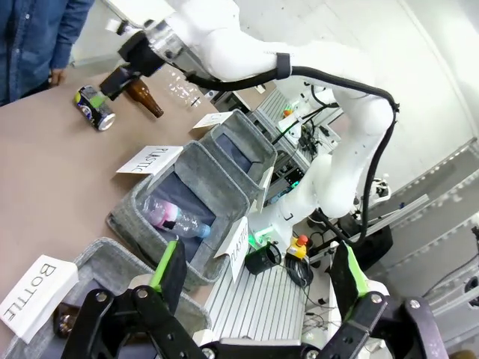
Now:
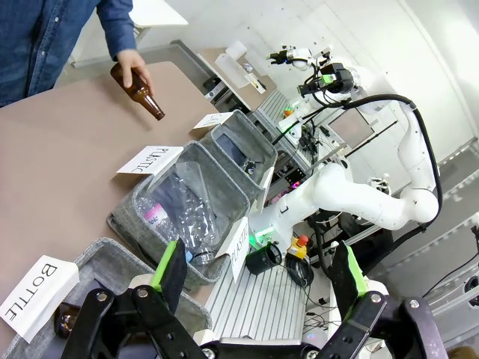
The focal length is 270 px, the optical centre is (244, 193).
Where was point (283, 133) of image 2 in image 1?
[282, 133]
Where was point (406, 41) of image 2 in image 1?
[405, 41]
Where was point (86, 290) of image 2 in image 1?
[85, 290]
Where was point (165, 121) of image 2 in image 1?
[165, 121]
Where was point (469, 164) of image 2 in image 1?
[468, 164]
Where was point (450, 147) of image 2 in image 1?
[449, 147]
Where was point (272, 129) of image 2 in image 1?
[271, 129]
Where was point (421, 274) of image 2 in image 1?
[421, 274]
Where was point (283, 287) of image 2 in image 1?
[282, 287]
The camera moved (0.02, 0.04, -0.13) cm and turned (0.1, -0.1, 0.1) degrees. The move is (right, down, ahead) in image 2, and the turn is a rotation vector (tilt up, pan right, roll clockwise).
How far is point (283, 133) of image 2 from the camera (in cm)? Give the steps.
Match in image 1: (282, 133)
Lens distortion: small
Corrected for the turn = (282, 133) rotated by (-0.1, 0.1, -0.1) degrees = (282, 133)
Shift in x = 282 − 283 = -1 px, too small to triangulate
Depth ≈ 184.4 cm
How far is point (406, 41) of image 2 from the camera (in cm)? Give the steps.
Match in image 1: (405, 41)
Lens distortion: too large to triangulate
Depth ≈ 228.8 cm
